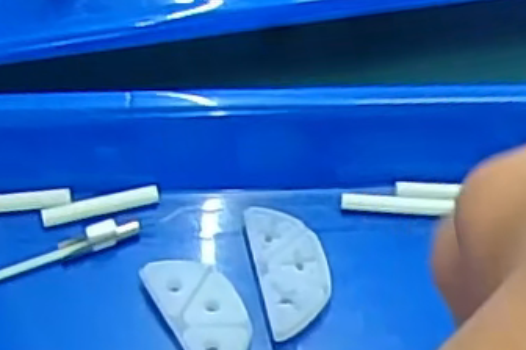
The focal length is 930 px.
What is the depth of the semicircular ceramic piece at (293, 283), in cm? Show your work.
Endpoints: (252, 206), (287, 342)
Real span ≈ 3.9 cm
Span in pixels = √((287 - 252)² + (342 - 206)²) = 140 px
Distance = focal length × real span / span in pixels = 930 × 3.9 / 140 = 25.9 cm
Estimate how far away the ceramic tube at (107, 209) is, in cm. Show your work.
Endpoints: (41, 220), (159, 195)
Real span ≈ 3.5 cm
Span in pixels = √((159 - 41)² + (220 - 195)²) = 121 px
Distance = focal length × real span / span in pixels = 930 × 3.5 / 121 = 26.9 cm
